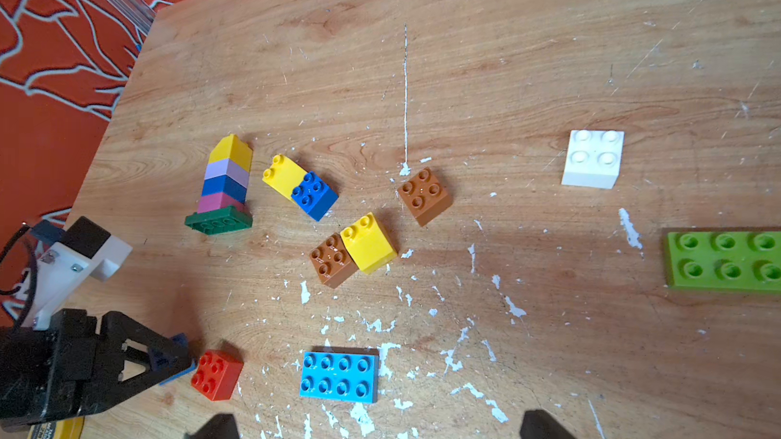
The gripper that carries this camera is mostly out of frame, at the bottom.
> The gripper needs to line up with the blue lego brick at [338, 377]; what side-to-side move does that take, in metres? Tell me briefly.
From here, 0.033 meters left.
> The gripper needs to line up with the red lego brick at [216, 375]; what side-to-side move does that take, in metres? Tell me briefly.
From here, 0.144 meters left.
> The blue lego brick at [338, 377]: how far in front of the fingers, along the direction the hand points, in metres? Answer in a sentence.
I'd say 0.120 meters.
> What's the approach distance from the fingertips to the red lego brick at [216, 375], in metres? Tell me briefly.
0.143 meters ahead.
